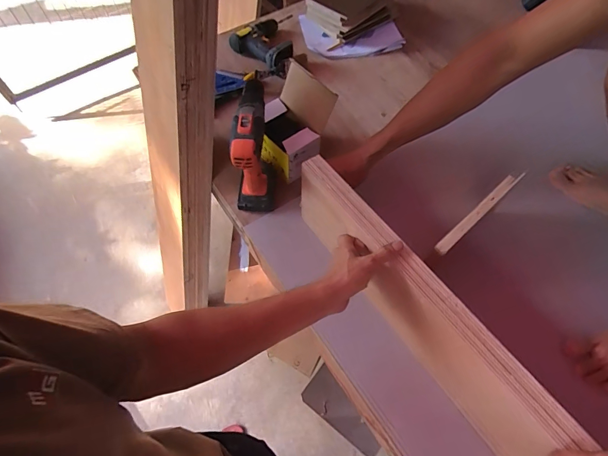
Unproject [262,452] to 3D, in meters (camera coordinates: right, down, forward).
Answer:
(-0.059, 0.312, 0.517)

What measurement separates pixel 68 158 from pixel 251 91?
5.651ft

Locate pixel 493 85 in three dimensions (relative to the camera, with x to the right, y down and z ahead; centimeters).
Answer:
(30.7, -23.2, 61.8)

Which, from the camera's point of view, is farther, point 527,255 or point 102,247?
point 102,247

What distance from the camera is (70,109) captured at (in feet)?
7.198

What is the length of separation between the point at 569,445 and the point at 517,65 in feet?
1.715

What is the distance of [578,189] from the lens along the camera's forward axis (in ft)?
2.624

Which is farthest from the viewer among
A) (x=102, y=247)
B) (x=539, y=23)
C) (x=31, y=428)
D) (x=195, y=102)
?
(x=102, y=247)

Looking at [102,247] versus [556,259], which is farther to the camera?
[102,247]

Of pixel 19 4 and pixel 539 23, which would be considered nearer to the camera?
pixel 539 23

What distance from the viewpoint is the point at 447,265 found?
76.2 cm

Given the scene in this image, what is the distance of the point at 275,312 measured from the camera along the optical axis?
473mm

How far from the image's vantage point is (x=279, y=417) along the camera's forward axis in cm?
136.8

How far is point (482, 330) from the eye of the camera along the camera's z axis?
50.6cm

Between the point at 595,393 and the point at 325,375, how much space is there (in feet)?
1.983

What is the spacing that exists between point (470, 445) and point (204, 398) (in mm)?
1026

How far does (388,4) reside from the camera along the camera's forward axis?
111.8cm

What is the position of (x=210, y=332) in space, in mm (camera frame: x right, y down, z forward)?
(-113, 126, 445)

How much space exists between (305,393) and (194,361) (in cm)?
70.4

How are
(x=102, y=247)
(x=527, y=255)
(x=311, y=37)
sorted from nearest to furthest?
(x=527, y=255)
(x=311, y=37)
(x=102, y=247)

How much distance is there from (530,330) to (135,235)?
157.9 centimetres

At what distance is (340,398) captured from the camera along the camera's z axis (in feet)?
3.376

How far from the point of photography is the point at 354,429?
1.001 m
